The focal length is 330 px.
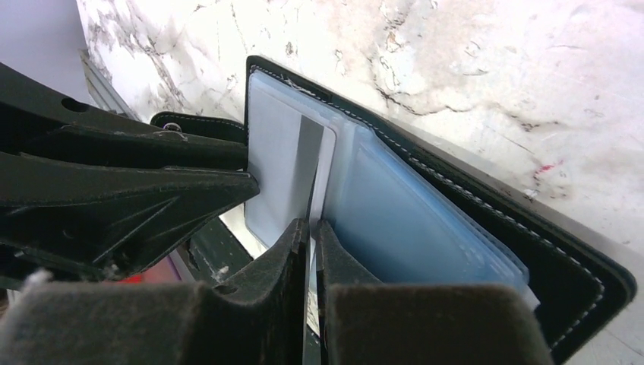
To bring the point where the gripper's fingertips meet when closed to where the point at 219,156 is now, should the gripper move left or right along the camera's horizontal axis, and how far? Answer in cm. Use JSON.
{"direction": "left", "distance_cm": 4.7}

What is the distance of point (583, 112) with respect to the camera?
7.1cm

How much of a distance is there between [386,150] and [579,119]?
52 mm

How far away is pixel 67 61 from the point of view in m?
0.503

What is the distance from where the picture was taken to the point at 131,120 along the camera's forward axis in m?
0.149

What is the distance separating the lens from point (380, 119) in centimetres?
11.2

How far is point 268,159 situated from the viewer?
15.8cm

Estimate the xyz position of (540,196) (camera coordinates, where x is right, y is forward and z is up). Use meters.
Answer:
(0.055, 0.083, -0.003)

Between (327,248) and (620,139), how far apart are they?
0.253 ft

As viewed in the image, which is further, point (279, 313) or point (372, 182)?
point (372, 182)

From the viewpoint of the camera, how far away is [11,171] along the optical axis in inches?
4.35

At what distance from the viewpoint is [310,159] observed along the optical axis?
0.444 ft

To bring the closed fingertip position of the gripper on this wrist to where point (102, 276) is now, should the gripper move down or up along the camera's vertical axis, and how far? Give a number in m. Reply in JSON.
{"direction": "down", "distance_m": 0.024}

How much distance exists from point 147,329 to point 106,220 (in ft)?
0.448

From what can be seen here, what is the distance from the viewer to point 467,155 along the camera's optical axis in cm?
9.4

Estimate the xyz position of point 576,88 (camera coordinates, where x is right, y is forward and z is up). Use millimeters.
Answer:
(55, 71, 21)

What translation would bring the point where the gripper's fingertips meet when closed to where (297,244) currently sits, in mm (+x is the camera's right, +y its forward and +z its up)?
(-4, -39, -1)

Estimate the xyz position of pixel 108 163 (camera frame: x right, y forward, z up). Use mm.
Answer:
(-98, 150, 10)

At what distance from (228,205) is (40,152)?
8.0 centimetres

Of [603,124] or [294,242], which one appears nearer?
[603,124]

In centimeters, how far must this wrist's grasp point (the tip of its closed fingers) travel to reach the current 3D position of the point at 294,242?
3.8

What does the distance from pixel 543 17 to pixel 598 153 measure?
32 millimetres

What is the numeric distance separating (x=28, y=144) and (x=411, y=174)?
15.1 centimetres

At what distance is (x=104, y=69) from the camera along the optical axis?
1.372 ft

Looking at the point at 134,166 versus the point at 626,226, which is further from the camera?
the point at 134,166

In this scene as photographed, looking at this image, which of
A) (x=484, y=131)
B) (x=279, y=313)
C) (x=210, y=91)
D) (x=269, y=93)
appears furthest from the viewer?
(x=210, y=91)

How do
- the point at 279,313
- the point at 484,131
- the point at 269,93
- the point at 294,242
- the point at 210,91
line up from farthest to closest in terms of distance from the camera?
the point at 210,91
the point at 269,93
the point at 294,242
the point at 484,131
the point at 279,313
